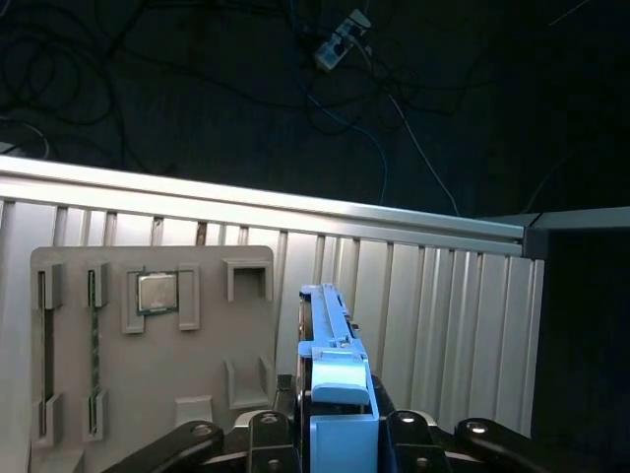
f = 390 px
Splitting the image down the middle, would the left piece hold less or more of the tray at (148, 384) than the right piece?

more

From the camera's viewpoint, should the disk be moved right or left to close the sideways gap to the processor chip at (156, 293)?

left

To get the processor chip at (156, 293) sharp after focusing on the disk, would the focus have to move farther out?

yes

If the processor chip at (156, 293) were dragged vertically to the bottom of the photo, would the bottom-right quarter contain it?

no

If a portrait-mode effect kept the foreground crisp and blurred the background, which of the disk or the processor chip at (156, 293) would end up blurrier?

the processor chip

Which side should I shove the tray at (148, 384) from, right or left, so it slides out of the frame across the more distant side edge?

left

